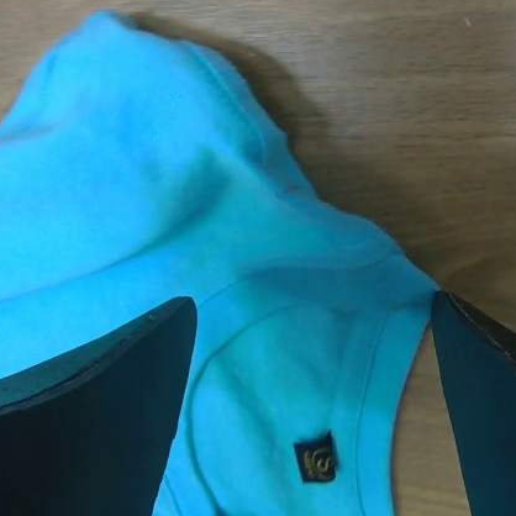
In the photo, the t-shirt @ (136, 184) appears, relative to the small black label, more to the left.
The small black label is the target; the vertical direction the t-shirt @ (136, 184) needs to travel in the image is down.
